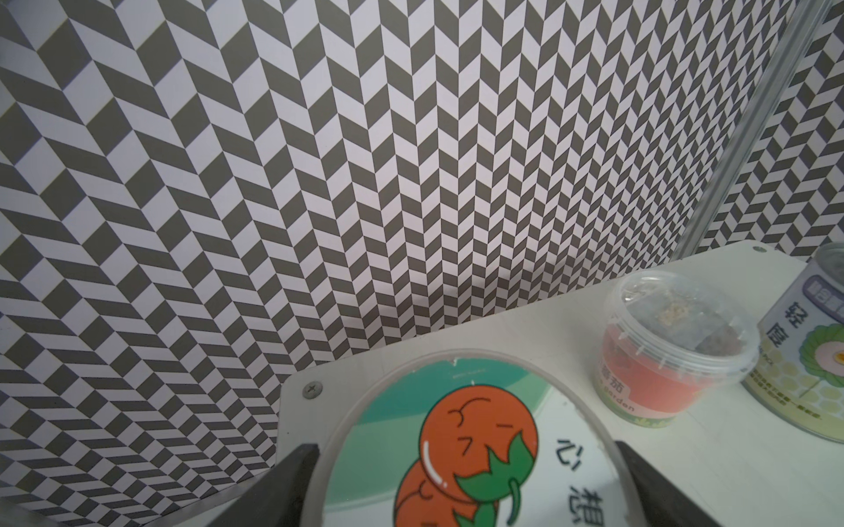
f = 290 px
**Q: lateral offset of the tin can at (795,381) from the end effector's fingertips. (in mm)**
right: 205

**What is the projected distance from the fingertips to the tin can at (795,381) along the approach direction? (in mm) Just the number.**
67

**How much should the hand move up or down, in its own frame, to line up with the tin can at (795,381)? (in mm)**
down: 38

